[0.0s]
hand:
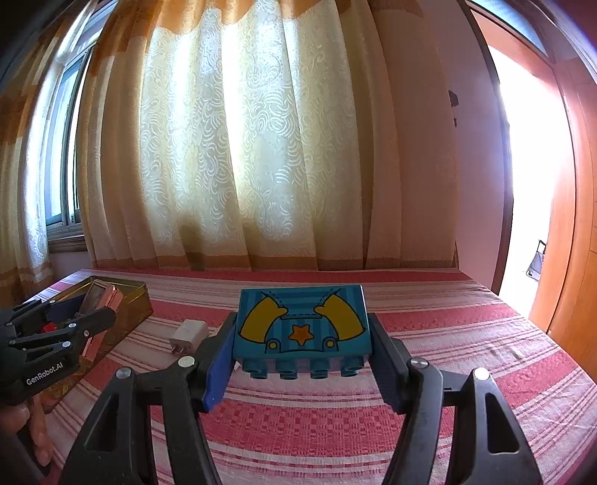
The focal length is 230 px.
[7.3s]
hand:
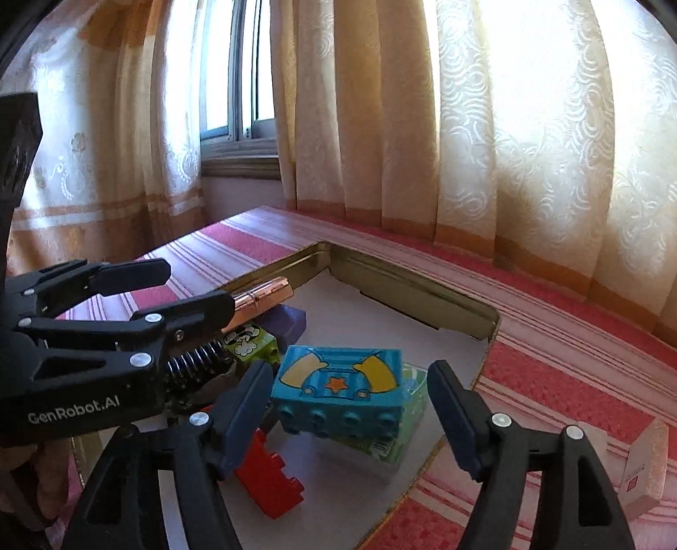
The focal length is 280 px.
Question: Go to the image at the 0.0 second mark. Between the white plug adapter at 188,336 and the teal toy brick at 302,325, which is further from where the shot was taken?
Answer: the white plug adapter

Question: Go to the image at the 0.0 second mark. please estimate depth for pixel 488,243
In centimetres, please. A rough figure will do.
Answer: 53cm

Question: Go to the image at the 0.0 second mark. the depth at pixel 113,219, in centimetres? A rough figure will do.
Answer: 46cm

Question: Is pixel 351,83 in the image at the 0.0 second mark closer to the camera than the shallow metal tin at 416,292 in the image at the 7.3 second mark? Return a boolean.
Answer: false

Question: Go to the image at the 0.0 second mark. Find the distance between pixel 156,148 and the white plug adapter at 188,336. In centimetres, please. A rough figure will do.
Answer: 43cm

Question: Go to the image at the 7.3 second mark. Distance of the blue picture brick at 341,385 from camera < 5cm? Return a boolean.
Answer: false

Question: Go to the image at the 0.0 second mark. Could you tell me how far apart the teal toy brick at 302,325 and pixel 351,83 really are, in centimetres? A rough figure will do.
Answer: 48cm

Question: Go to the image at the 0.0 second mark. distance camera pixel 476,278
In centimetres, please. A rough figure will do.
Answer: 55cm

